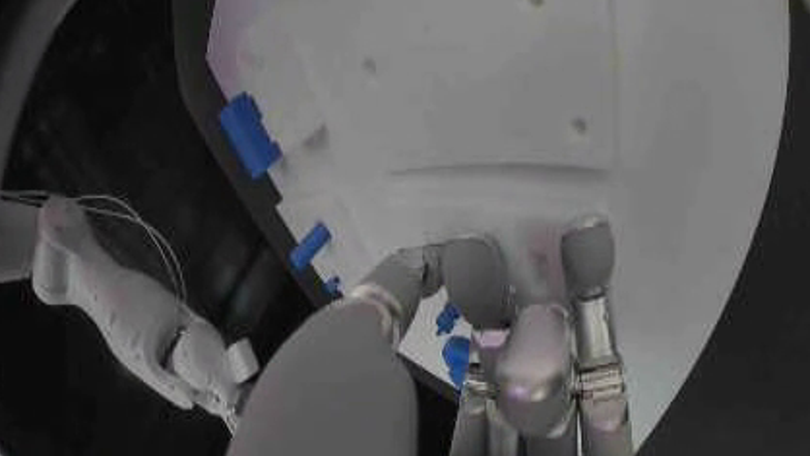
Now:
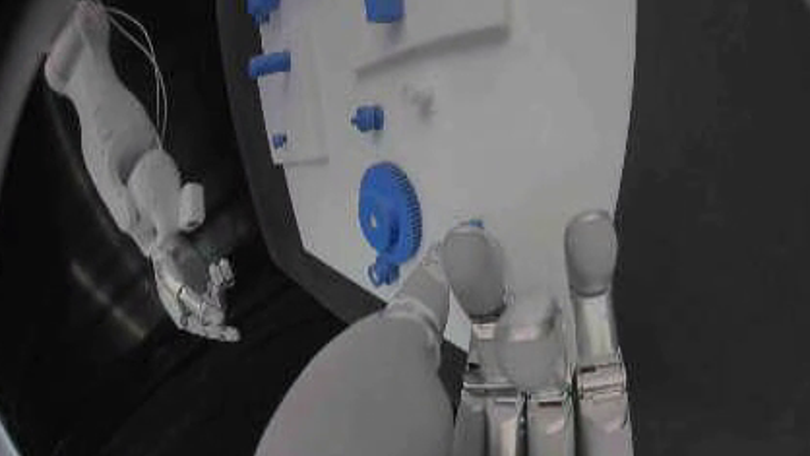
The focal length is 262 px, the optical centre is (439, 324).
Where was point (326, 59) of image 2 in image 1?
[373, 237]
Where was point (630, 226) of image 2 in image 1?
[669, 420]
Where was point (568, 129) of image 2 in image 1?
[634, 383]
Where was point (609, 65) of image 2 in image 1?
[673, 365]
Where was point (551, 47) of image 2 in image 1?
[630, 343]
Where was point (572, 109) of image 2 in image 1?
[639, 376]
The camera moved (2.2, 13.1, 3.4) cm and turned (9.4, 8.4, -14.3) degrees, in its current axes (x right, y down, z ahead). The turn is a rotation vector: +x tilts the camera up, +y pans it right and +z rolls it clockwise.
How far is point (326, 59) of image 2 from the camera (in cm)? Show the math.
Match in image 1: (373, 237)
Lens distortion: too large to triangulate
Depth by eye ≈ 15.5 cm
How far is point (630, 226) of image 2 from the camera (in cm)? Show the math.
Match in image 1: (669, 420)
Lens distortion: too large to triangulate
Depth by eye ≈ 9.1 cm
